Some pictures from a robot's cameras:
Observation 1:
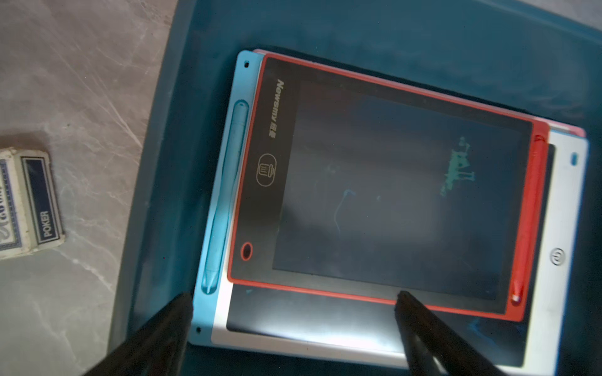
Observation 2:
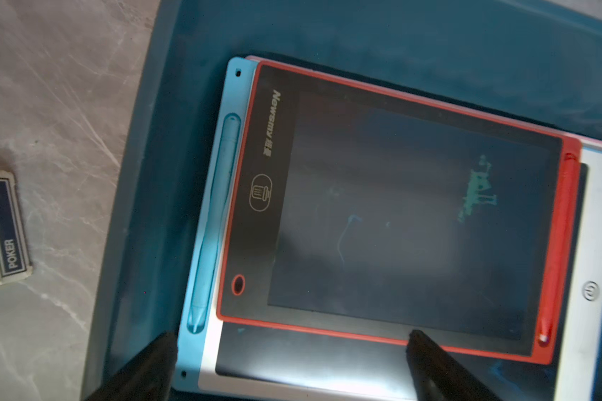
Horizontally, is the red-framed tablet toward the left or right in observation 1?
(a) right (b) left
a
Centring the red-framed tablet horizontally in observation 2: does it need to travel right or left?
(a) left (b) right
a
